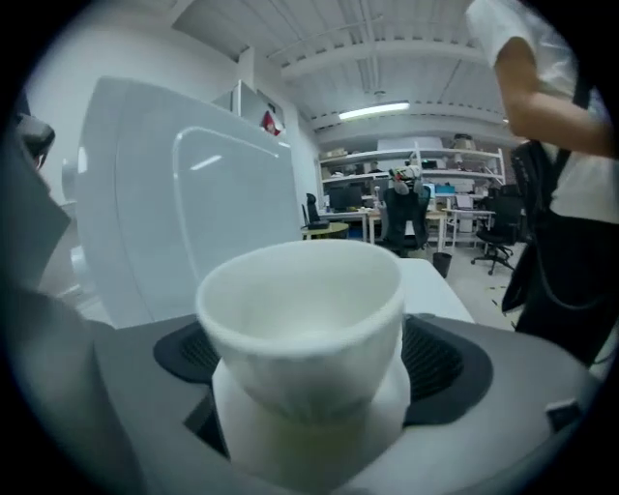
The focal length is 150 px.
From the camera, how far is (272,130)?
655 mm
